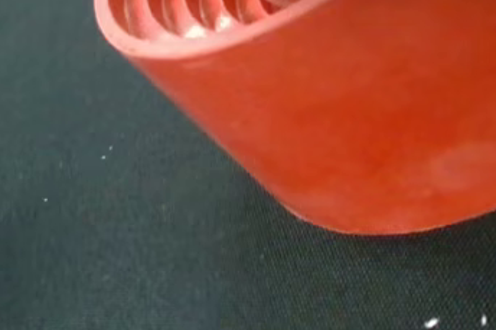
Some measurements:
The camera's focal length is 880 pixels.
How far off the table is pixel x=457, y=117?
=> approx. 2.1 cm
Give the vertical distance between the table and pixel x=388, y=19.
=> approx. 4.1 cm
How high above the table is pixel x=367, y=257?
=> approx. 0.0 cm
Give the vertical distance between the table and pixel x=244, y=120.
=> approx. 3.3 cm
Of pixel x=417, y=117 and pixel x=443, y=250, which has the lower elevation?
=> pixel x=443, y=250
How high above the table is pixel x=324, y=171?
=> approx. 1.9 cm
